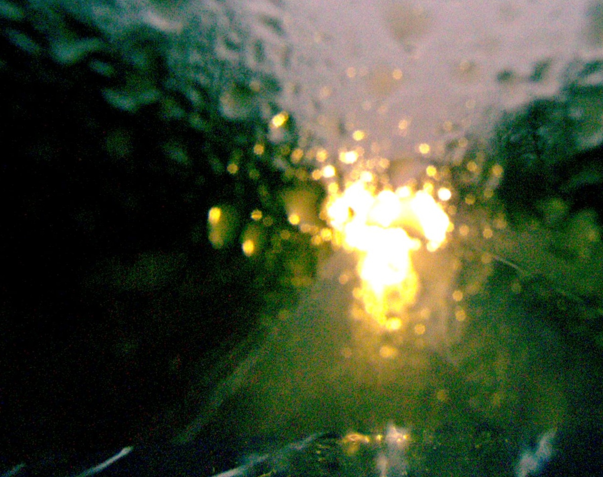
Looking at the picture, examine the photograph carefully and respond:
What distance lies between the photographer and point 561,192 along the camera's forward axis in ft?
90.4

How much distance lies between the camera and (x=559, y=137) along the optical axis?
137 feet

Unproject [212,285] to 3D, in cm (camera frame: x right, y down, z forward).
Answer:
(-165, 90, 966)

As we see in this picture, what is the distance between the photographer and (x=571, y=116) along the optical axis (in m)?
36.0

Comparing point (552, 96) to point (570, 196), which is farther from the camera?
point (552, 96)

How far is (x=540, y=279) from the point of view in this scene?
8.05 meters

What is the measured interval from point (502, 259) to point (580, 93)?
3493 centimetres

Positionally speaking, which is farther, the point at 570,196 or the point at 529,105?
the point at 529,105

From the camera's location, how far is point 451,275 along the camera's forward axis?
886 cm

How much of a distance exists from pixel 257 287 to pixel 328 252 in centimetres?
583

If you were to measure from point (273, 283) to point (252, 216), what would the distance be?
16843 millimetres

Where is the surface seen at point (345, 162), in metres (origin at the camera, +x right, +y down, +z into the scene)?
(0.32, -0.54, 3.23)

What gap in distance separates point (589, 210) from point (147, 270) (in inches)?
922

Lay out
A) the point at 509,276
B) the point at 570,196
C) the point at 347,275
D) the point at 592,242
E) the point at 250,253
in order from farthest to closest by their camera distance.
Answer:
1. the point at 570,196
2. the point at 250,253
3. the point at 592,242
4. the point at 347,275
5. the point at 509,276

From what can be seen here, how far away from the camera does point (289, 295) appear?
8.38 metres

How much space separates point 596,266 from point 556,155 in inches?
1295

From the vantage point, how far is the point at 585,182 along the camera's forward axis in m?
24.3

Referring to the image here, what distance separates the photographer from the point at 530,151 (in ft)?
144

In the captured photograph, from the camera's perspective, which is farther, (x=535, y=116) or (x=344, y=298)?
(x=535, y=116)

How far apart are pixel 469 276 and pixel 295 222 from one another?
950 inches

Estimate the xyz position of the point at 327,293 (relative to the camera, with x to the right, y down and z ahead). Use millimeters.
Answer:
(500, 980, 8266)

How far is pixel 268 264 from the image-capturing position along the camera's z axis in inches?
482

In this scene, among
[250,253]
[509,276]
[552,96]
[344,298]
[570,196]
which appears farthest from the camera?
[552,96]
